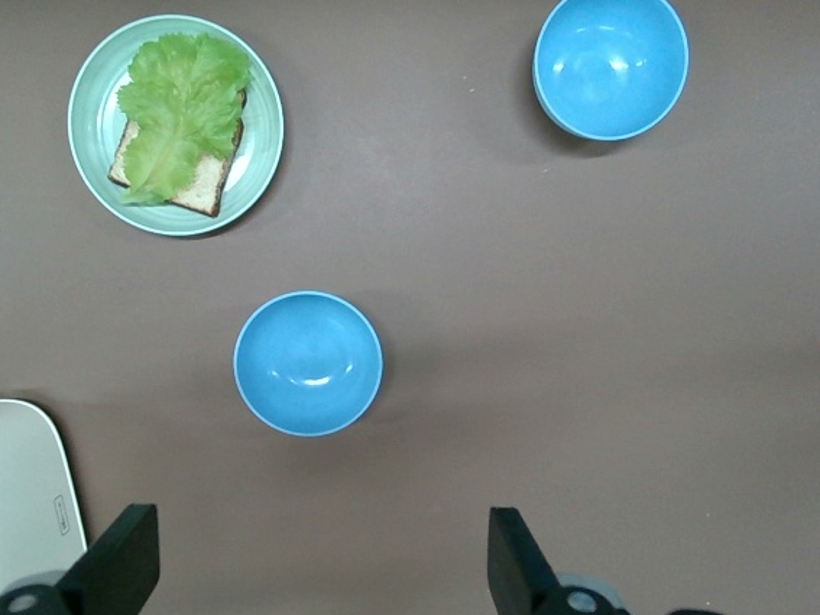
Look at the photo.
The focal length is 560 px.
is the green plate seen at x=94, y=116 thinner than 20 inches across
yes
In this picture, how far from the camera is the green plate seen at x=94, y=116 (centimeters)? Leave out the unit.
52.6
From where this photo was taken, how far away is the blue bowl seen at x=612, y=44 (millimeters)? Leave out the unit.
519
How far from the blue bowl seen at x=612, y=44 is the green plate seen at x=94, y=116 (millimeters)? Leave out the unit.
491
